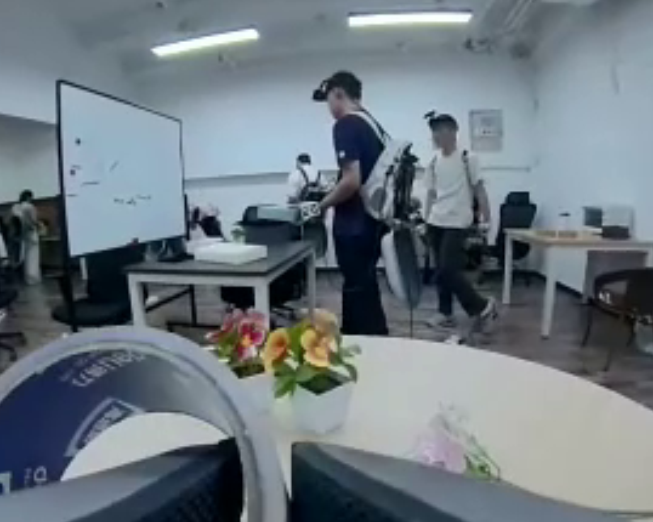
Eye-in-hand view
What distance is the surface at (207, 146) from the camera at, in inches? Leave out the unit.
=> 202.1
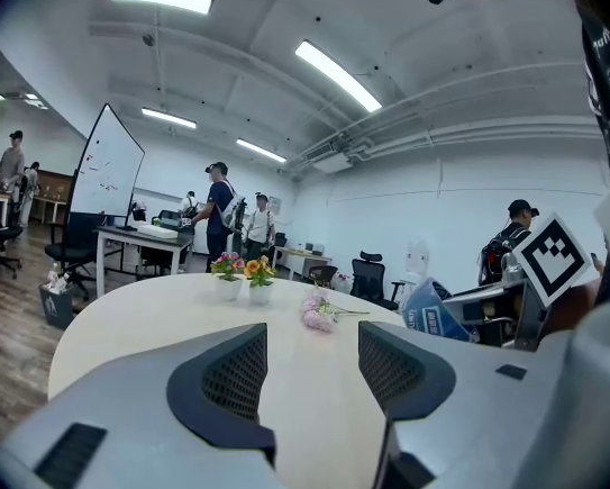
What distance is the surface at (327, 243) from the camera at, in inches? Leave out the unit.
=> 165.5
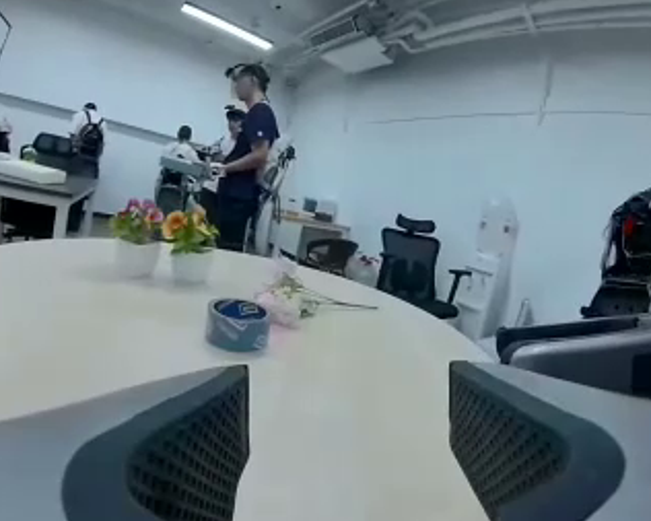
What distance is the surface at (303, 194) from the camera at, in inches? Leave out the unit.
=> 195.2
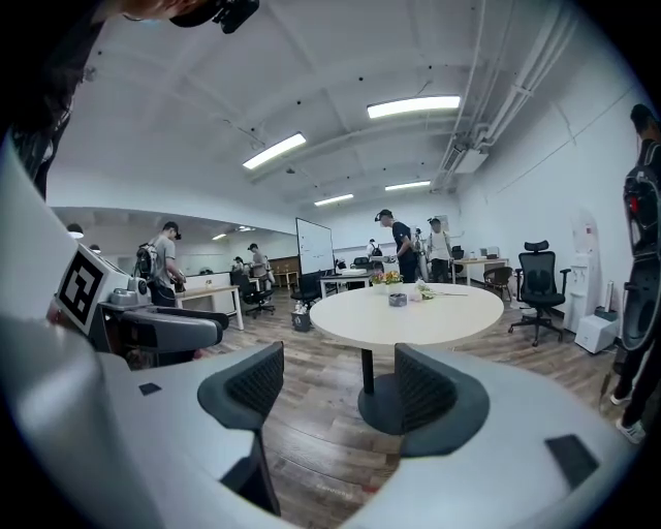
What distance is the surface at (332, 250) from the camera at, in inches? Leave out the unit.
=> 137.2
